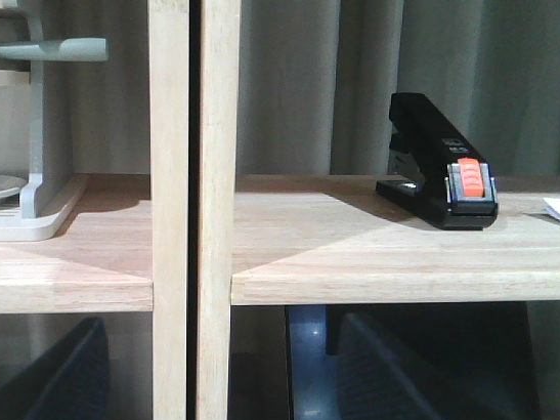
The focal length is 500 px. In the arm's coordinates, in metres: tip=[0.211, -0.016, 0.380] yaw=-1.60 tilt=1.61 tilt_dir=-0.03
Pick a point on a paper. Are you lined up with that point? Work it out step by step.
Paper: pixel (554, 204)
Where the gripper would land if it went straight down: below the image
Offset right in the image ≈ 0.285 m
Offset up in the image ≈ 0.298 m
Image right, in the arm's axes = (cos(yaw), sin(yaw)) = (cos(-1.60), sin(-1.60)) = (-0.029, -1.000)
Image up, in the arm's axes = (-sin(yaw), cos(yaw)) = (1.000, -0.029)
Move = offset right × image right + offset up × image up = 0.285 × (-0.029, -1.000) + 0.298 × (1.000, -0.029) = (0.290, -0.294) m
New position = tip + move = (0.211, -0.016) + (0.290, -0.294) = (0.501, -0.310) m
Length of the move = √(0.290² + (-0.294)²) = 0.413 m
Lined up (within 0.02 m)? 0.413 ≥ 0.02, so no
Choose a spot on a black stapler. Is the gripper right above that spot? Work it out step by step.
Black stapler: pixel (451, 195)
Where the gripper would land if it went straight down: below the image
Offset right in the image ≈ 0.169 m
Offset up in the image ≈ 0.242 m
Image right, in the arm's axes = (cos(yaw), sin(yaw)) = (cos(-1.60), sin(-1.60)) = (-0.029, -1.000)
Image up, in the arm's axes = (-sin(yaw), cos(yaw)) = (1.000, -0.029)
Move = offset right × image right + offset up × image up = 0.169 × (-0.029, -1.000) + 0.242 × (1.000, -0.029) = (0.237, -0.176) m
New position = tip + move = (0.211, -0.016) + (0.237, -0.176) = (0.448, -0.192) m
Length of the move = √(0.237² + (-0.176)²) = 0.295 m
Lined up (within 0.02 m)? 0.295 ≥ 0.02, so no
